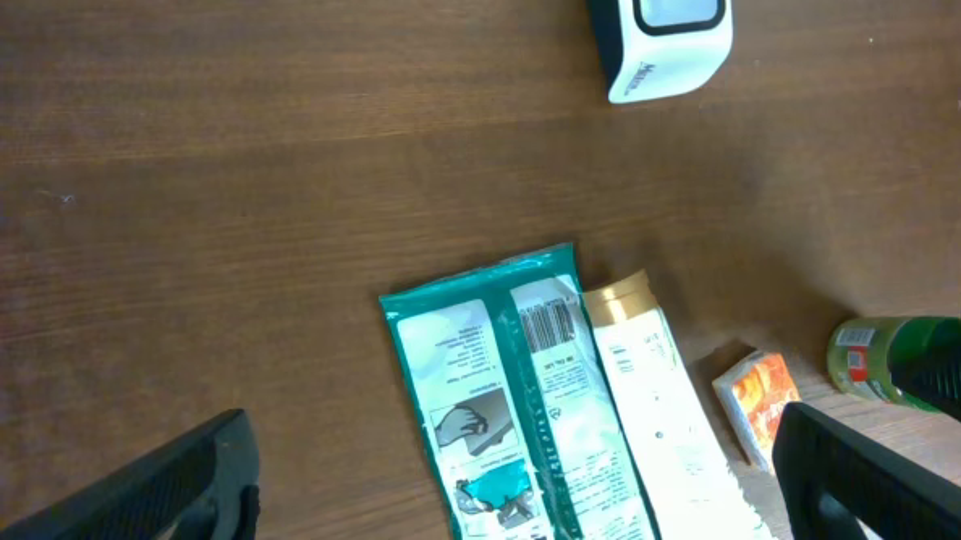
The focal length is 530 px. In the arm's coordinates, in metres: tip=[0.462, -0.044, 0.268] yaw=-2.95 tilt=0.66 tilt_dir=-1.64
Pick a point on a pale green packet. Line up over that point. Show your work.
Pale green packet: pixel (526, 450)
Where the gripper would land: (439, 370)
Gap right in the image ≈ 0.059 m
Gap up in the image ≈ -0.052 m
Image right, in the arm's axes = (cos(yaw), sin(yaw)) = (cos(-2.95), sin(-2.95)) = (-0.982, -0.190)
Image up, in the arm's axes = (-sin(yaw), cos(yaw)) = (0.190, -0.982)
Move = gap right × image right + gap up × image up = 0.059 × (-0.982, -0.190) + (-0.052) × (0.190, -0.982) = (-0.068, 0.040) m
Goal = tip + move = (0.462, -0.044) + (-0.068, 0.040) = (0.394, -0.004) m
Length of the move = √((-0.068)² + 0.040²) = 0.079 m
Already lined up (within 0.02 m)? 0.079 ≥ 0.02, so no
